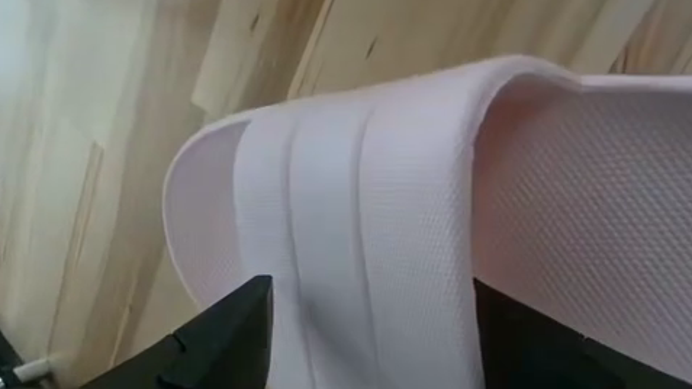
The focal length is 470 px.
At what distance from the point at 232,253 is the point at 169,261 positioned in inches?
3.06

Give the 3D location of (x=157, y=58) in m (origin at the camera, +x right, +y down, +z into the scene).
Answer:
(-0.081, -0.058, 0.200)

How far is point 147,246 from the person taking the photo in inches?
8.47

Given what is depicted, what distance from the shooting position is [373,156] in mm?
87

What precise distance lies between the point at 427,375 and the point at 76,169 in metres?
0.22

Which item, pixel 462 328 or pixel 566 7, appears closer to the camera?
pixel 462 328

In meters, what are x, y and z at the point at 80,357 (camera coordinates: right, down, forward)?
(-0.149, 0.092, 0.253)

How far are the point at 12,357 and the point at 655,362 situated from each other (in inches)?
13.43

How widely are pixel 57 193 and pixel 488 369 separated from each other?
0.25 meters

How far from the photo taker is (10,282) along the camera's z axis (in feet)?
0.93

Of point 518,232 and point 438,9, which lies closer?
point 518,232

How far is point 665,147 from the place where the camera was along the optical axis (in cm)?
10.5

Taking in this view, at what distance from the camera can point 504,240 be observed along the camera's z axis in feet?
0.39

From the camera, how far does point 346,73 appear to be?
0.515 ft

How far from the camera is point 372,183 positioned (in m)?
0.09

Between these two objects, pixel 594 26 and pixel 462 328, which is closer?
pixel 462 328

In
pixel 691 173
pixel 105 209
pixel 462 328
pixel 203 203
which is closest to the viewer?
pixel 462 328

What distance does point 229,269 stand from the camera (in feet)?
0.48

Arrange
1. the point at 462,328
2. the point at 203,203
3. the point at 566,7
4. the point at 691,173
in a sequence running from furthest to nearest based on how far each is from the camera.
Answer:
1. the point at 203,203
2. the point at 566,7
3. the point at 691,173
4. the point at 462,328

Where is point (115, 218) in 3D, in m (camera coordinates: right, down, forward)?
(-0.113, 0.012, 0.225)

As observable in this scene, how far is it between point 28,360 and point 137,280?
0.444 feet

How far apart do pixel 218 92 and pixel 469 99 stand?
12.9 cm

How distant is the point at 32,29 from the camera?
24.5 centimetres
